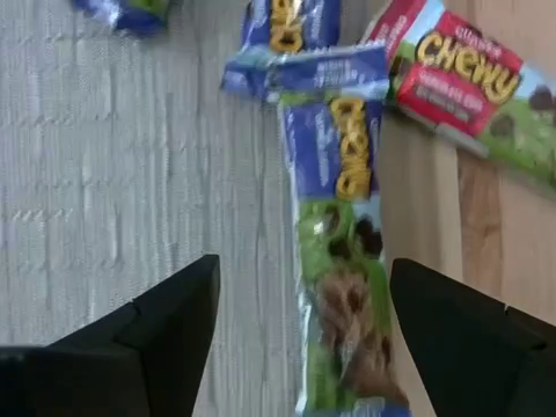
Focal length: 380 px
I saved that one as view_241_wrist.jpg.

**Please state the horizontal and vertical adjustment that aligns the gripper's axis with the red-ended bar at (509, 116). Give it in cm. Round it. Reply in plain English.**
Approximately 6 centimetres right and 4 centimetres up.

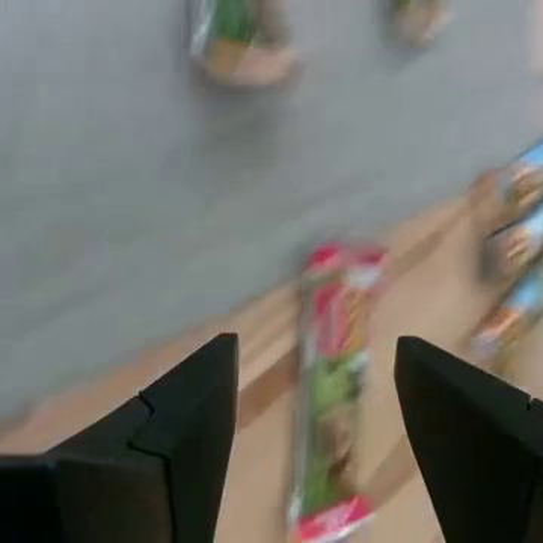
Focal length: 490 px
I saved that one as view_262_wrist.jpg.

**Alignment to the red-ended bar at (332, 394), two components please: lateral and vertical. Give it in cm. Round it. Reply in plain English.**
About 1 centimetre right and 7 centimetres down.

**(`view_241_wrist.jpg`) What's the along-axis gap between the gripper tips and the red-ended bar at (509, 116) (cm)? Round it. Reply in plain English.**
3 centimetres forward.

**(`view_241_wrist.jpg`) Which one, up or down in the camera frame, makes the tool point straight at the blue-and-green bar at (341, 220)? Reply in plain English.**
I'd say up.

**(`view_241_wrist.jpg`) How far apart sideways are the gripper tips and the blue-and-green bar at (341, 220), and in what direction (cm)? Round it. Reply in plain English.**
My estimate is 1 centimetre right.

